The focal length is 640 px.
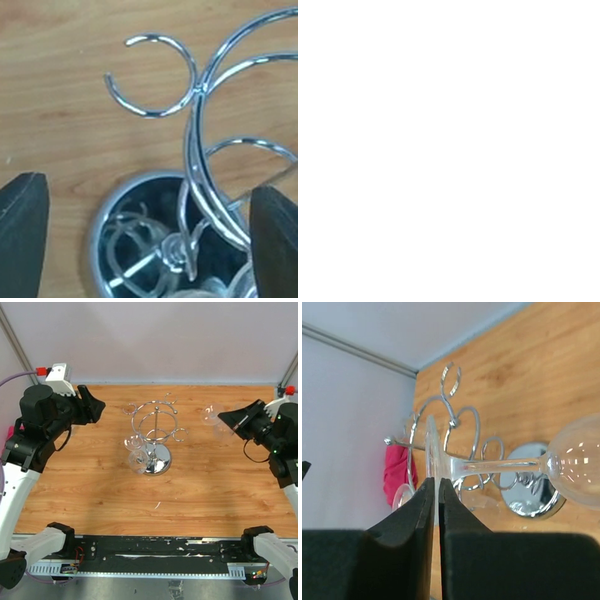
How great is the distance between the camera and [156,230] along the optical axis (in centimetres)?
52.1

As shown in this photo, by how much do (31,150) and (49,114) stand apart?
0.120ft

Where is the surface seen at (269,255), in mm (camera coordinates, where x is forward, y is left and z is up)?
(125, -23, -20)

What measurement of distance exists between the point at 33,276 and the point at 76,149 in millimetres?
414

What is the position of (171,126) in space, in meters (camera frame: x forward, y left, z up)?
(0.584, -0.020, 0.021)

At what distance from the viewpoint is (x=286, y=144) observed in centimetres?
61.7

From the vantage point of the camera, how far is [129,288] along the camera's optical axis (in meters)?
0.496

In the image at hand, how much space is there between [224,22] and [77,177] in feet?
0.754

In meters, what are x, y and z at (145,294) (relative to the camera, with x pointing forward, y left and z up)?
(0.497, 0.002, -0.111)

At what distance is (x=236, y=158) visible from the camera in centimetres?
59.3

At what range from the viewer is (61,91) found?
0.562 meters

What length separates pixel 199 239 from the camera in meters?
0.527

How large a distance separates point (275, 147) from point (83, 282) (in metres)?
0.224

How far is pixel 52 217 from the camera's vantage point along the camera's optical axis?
0.520m

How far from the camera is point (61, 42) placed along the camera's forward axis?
0.579m

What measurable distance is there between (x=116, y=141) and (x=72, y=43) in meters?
0.101

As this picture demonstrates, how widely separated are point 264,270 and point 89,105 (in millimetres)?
446

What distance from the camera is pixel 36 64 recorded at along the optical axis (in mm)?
563
